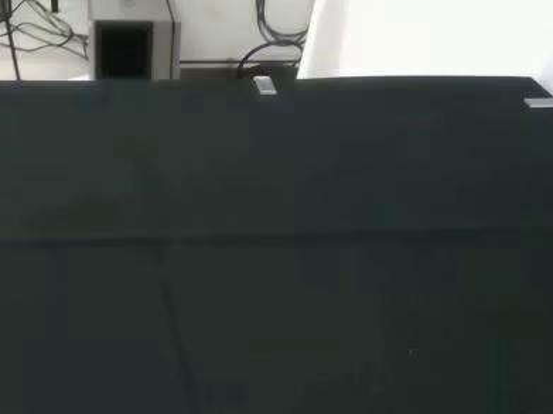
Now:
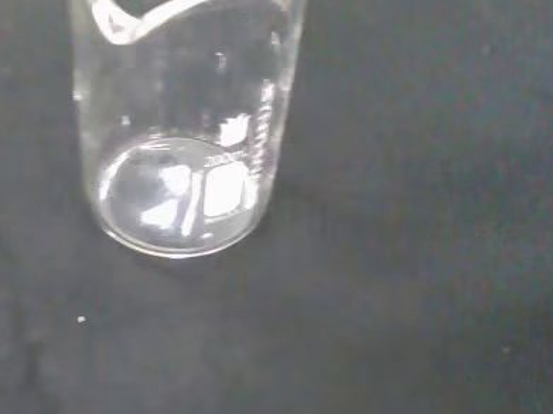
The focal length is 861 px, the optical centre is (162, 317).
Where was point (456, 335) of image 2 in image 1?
out of view
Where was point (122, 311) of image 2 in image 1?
out of view
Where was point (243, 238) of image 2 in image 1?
out of view
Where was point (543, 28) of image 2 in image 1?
out of view
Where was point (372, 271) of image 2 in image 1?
out of view
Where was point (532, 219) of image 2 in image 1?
out of view
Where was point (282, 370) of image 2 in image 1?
out of view
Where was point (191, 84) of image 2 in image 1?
out of view
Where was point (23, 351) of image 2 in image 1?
out of view
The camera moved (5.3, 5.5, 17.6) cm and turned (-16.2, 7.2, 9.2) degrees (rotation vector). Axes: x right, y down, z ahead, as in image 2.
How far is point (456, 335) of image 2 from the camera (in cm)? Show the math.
In image 1: out of view, so can't triangulate
Estimated depth ≈ 27.1 cm
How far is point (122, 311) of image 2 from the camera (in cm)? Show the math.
In image 1: out of view, so can't triangulate
Estimated depth ≈ 27.3 cm
